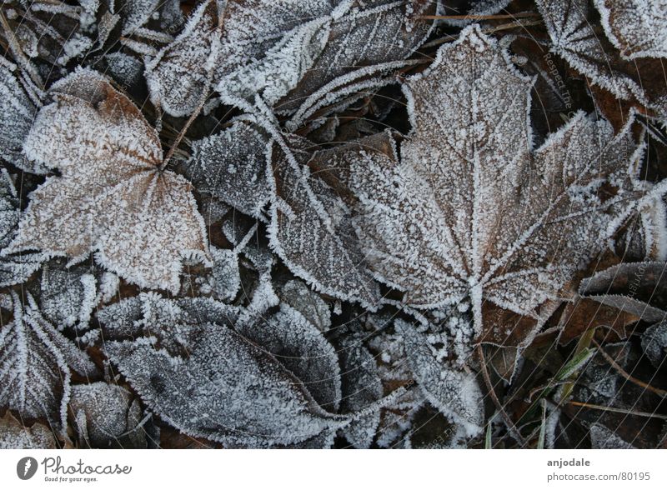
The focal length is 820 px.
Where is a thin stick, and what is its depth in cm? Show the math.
Pixel: (478, 17)
Edges: (417, 17), (539, 15)
Size in the image = sqrt((539 - 417)^2 + (17 - 15)^2) = 122 px
Physical size: about 4.5 cm
Distance from the camera = focal length * physical size / size in the image = 820 * 4.5 / 122 = 30.2 cm
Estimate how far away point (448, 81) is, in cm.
29.5
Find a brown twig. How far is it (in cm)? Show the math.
Pixel: (496, 400)
Edges: (477, 346), (521, 445)
Size in the image = sqrt((521 - 477)^2 + (445 - 346)^2) = 108 px
Physical size: about 4.0 cm
Distance from the camera = focal length * physical size / size in the image = 820 * 4.0 / 108 = 30.4 cm
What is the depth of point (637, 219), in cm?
30.1
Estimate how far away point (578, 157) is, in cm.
29.7
